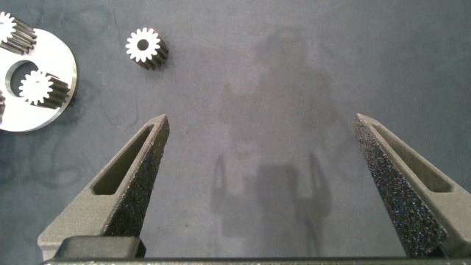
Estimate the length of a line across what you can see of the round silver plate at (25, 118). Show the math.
Actual span ≈ 12.9 cm
Edges: (38, 29), (38, 128)
Apparent span = 128 - 29 = 99 px
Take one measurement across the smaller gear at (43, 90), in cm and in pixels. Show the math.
Actual span ≈ 3.9 cm
Edges: (38, 105), (49, 74)
Apparent span = √((49 - 38)² + (105 - 74)²) = 33 px
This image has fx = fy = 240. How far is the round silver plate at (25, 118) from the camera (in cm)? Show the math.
Distance = focal length × actual span / apparent span = 240 × 12.9 / 99 = 31.3 cm
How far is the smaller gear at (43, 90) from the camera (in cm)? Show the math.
Distance = focal length × actual span / apparent span = 240 × 3.9 / 33 = 28.4 cm
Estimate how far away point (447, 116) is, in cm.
26.0
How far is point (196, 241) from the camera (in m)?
0.269
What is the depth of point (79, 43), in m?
0.315
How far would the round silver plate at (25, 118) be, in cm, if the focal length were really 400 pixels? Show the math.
Distance = focal length × actual span / apparent span = 400 × 12.9 / 99 = 52.1 cm
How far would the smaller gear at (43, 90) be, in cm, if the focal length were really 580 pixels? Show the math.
Distance = focal length × actual span / apparent span = 580 × 3.9 / 33 = 68.5 cm
